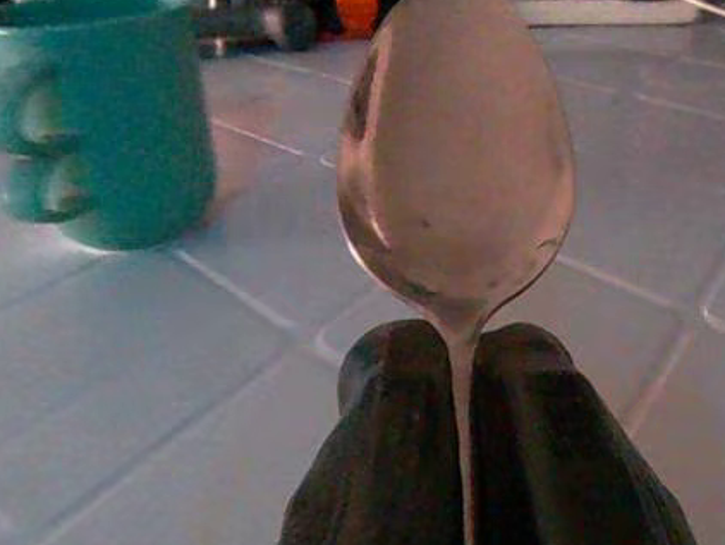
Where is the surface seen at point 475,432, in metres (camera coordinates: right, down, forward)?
(0.013, 0.019, 0.080)

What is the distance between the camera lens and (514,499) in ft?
0.213

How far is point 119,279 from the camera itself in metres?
0.266

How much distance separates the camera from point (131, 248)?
27.9 cm

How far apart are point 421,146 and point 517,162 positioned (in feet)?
0.053

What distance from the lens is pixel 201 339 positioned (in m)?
0.229

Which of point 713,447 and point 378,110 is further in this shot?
point 713,447

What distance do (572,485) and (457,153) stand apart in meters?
0.066

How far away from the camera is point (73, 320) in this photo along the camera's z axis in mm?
245

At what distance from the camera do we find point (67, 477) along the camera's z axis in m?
0.181

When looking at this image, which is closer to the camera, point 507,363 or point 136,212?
point 507,363

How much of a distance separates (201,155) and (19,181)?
67mm

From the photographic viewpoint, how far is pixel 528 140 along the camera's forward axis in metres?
0.116

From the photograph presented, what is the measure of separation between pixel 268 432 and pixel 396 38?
0.113m

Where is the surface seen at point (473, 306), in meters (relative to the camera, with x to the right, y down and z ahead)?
(0.018, 0.005, 0.109)

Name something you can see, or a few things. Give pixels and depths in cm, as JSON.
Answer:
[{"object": "metal spoon", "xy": [456, 148], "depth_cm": 11.6}]

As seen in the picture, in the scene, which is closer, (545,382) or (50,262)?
(545,382)

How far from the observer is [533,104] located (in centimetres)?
11.9
